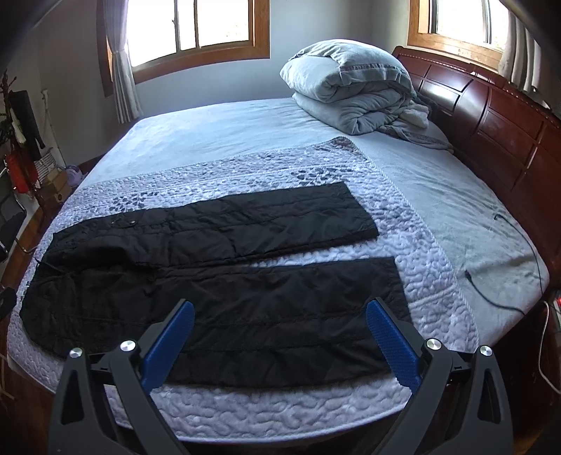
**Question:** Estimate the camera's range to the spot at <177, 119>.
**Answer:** 110.2 centimeters

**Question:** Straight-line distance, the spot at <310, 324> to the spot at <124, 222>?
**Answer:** 53.6 centimeters

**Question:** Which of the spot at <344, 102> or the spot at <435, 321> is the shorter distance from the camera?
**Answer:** the spot at <435, 321>

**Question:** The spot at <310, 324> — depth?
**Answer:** 30.7 centimeters

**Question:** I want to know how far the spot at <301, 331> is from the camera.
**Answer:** 30.0 centimeters

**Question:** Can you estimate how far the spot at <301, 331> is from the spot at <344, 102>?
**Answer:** 97.8 centimeters

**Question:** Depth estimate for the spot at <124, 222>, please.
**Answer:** 47.6 centimeters

